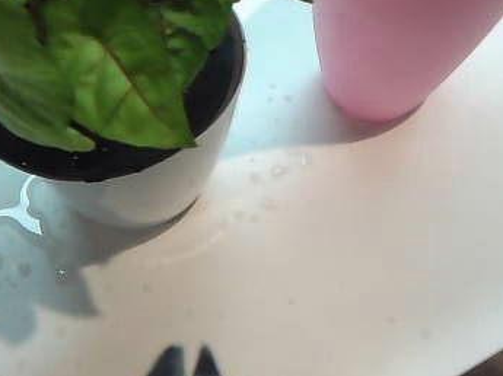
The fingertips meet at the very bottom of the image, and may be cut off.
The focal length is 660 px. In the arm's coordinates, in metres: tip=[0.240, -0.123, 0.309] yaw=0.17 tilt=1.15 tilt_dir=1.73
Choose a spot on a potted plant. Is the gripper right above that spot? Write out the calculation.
Potted plant: pixel (91, 48)
Where the gripper would land: below the picture
Error right in the picture ≈ -0.045 m
Error up in the picture ≈ 0.120 m
Picture right, in the arm's axes = (cos(yaw), sin(yaw)) = (cos(0.17), sin(0.17)) = (0.986, 0.169)
Picture up, in the arm's axes = (-sin(yaw), cos(yaw)) = (-0.169, 0.986)
Move = error right * picture right + error up * picture up = -0.045 * (0.986, 0.169) + 0.120 * (-0.169, 0.986) = (-0.065, 0.111) m
Target = tip + move = (0.240, -0.123) + (-0.065, 0.111) = (0.175, -0.012) m
Distance to move = sqrt((-0.065)^2 + 0.111^2) = 0.129 m
Lined up (within 0.02 m)? 0.129 >= 0.02, so no
